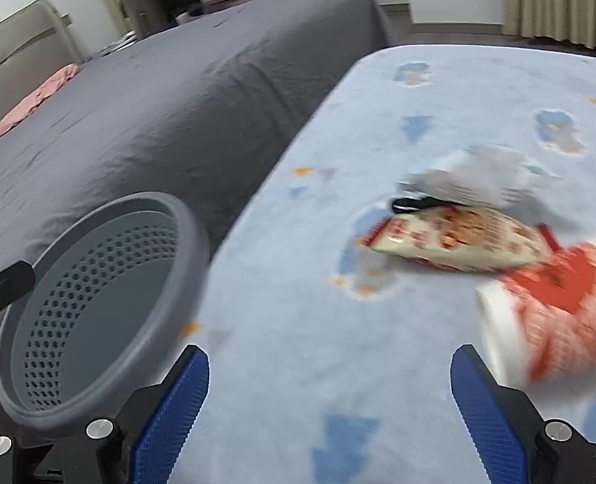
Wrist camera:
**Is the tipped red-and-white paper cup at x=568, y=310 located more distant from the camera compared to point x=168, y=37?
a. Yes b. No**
b.

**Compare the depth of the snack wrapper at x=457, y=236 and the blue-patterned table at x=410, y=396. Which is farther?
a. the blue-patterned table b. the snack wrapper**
b.

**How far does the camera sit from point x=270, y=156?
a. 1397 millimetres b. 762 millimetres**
b.

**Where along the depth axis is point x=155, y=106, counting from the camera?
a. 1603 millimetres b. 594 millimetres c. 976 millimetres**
b.

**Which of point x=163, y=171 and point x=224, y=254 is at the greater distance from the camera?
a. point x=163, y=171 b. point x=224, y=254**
a.

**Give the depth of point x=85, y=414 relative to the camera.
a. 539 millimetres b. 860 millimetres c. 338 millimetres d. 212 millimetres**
d.

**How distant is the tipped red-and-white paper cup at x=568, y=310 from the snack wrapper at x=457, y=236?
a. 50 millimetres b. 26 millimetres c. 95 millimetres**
c.

